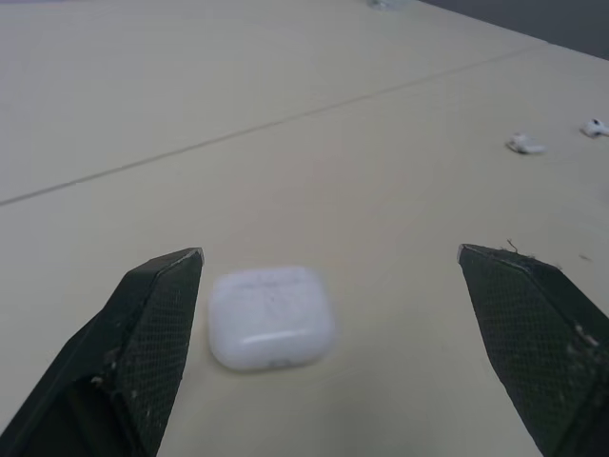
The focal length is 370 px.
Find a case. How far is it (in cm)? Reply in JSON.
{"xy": [271, 316], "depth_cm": 16.0}
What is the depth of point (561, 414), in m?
0.06
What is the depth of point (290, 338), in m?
0.15
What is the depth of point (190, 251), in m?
0.10
